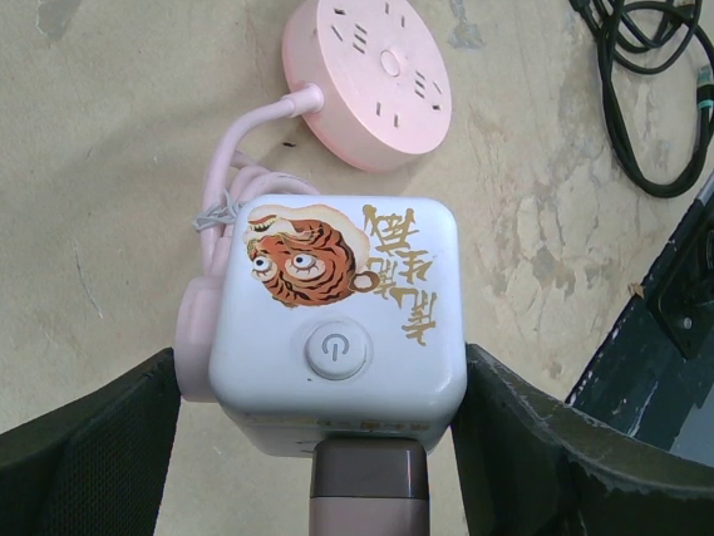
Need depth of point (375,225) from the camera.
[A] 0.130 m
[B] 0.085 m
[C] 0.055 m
[A]
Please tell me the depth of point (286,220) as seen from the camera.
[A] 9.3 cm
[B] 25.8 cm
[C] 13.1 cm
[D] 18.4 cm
[C]
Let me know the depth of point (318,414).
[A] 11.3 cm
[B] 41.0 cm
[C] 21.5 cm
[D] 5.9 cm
[A]
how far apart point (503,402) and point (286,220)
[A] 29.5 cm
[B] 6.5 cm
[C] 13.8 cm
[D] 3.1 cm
[B]
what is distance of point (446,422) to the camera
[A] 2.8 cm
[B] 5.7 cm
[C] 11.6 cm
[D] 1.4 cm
[C]
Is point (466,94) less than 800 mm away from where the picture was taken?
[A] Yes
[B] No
[A]
